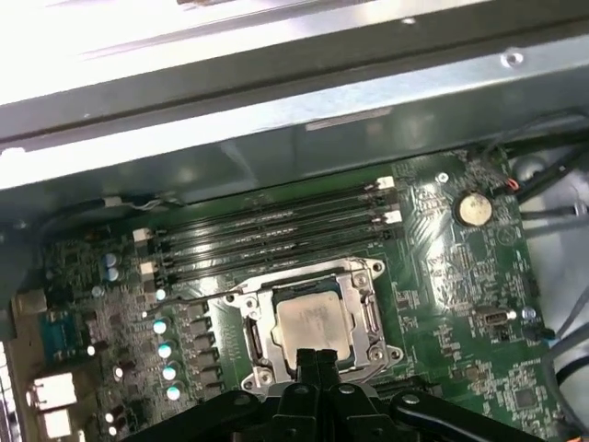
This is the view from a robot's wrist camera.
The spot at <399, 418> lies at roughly 105 mm from the camera.
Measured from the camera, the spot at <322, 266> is 228 mm away.
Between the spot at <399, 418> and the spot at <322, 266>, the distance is 128 mm.
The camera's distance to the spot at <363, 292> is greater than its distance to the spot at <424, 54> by 143 mm.
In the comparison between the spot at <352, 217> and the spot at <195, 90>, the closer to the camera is the spot at <195, 90>.
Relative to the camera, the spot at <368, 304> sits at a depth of 223 mm.
